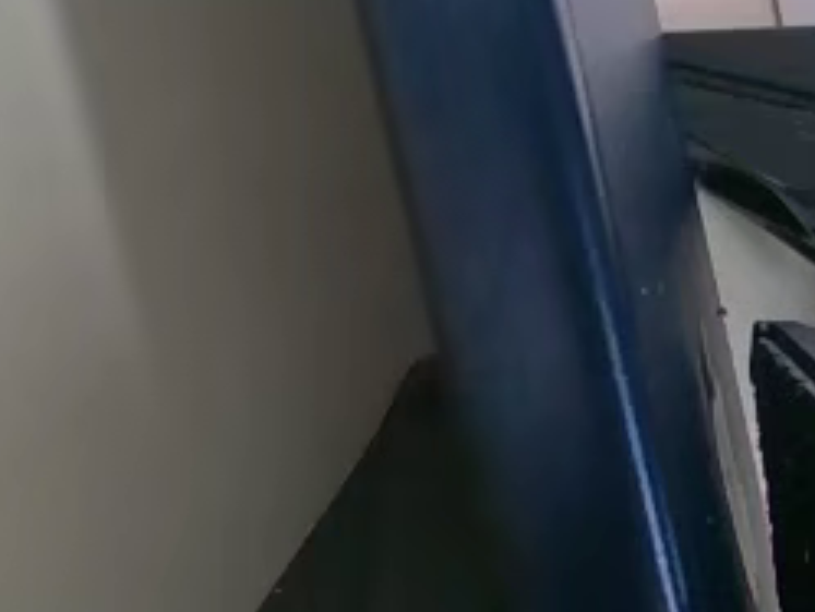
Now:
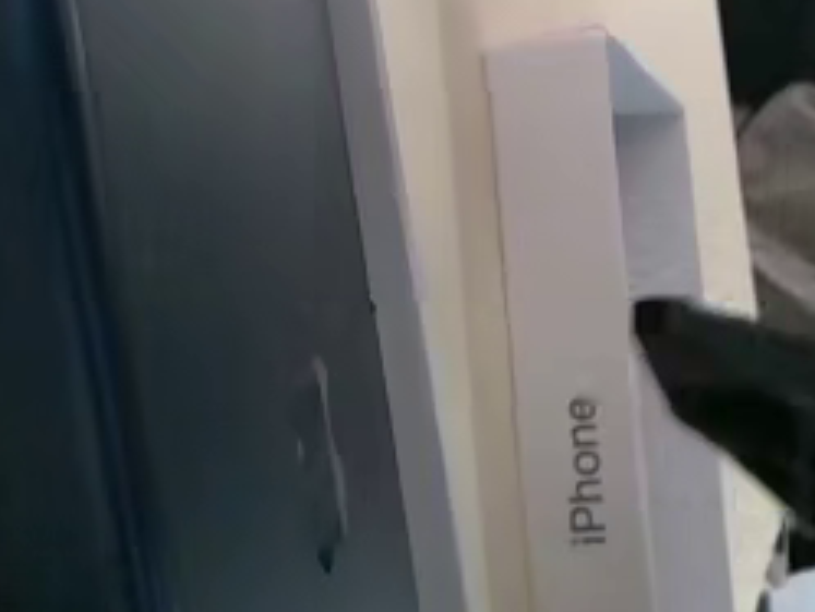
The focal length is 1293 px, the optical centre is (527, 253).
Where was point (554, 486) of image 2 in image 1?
out of view
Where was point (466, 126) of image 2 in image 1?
out of view
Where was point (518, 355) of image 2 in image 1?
out of view
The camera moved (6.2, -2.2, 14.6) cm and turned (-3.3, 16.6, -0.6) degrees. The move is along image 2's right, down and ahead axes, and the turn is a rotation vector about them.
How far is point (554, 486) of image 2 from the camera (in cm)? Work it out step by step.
Same point in image 1: out of view, so can't triangulate
Depth ≈ 27.3 cm
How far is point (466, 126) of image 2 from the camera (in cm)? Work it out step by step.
Same point in image 1: out of view, so can't triangulate
Depth ≈ 26.4 cm
